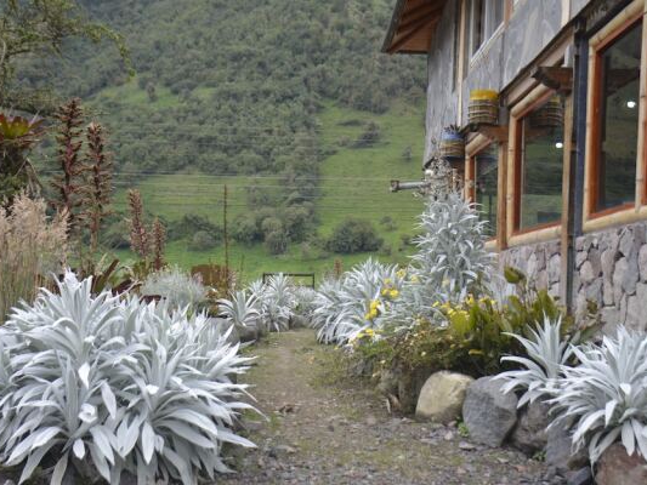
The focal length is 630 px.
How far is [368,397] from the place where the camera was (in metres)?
4.60

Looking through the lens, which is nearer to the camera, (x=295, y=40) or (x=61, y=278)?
(x=61, y=278)

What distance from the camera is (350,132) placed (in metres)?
42.3

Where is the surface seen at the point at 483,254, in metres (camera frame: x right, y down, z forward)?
(1.35, 0.10, 5.34)

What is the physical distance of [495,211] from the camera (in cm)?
772

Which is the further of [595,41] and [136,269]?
[136,269]

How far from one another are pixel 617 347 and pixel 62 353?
2.76 metres

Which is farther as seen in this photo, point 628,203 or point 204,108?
point 204,108

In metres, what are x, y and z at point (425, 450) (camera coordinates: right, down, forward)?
(0.56, 1.15, 3.48)

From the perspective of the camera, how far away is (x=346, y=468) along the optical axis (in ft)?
10.6

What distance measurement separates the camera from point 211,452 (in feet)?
9.82

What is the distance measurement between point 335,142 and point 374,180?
553 cm

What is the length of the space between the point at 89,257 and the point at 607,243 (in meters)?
3.96

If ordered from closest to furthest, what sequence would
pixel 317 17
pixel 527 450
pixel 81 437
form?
pixel 81 437
pixel 527 450
pixel 317 17

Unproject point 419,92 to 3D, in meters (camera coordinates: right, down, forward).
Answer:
(6.77, -10.59, 44.60)

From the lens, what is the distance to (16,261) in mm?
3842

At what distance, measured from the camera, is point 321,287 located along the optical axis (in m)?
9.43

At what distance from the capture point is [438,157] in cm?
608

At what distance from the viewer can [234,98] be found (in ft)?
148

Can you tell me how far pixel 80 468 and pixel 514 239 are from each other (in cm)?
527

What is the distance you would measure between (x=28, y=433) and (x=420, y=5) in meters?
9.80

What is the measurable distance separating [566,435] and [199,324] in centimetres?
217

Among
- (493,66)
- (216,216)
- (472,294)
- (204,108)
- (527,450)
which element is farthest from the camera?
(204,108)
